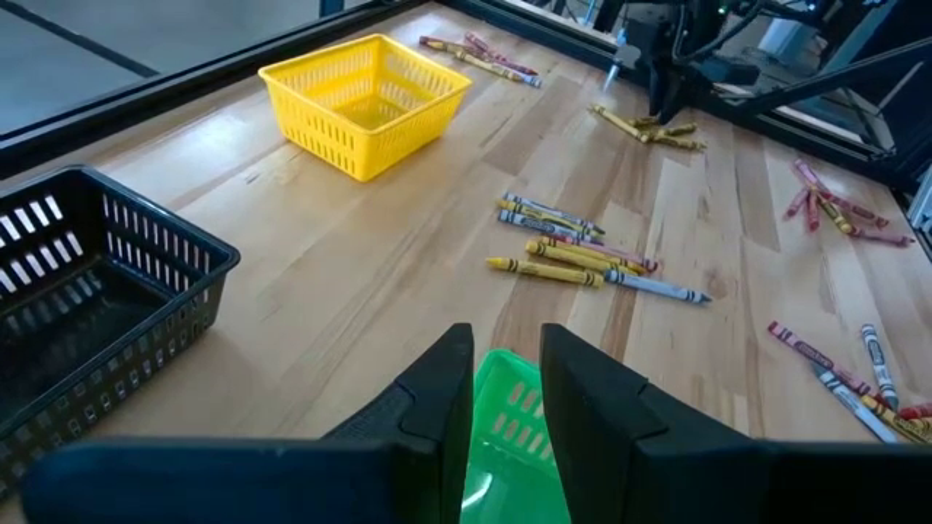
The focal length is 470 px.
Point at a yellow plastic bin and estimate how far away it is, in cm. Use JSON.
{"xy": [367, 99], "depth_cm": 46.8}
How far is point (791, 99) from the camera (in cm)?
64.9
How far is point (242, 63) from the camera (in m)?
0.448
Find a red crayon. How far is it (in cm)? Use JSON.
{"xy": [784, 335], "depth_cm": 37.1}
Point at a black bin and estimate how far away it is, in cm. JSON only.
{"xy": [114, 270], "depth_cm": 26.8}
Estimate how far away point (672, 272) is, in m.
0.398
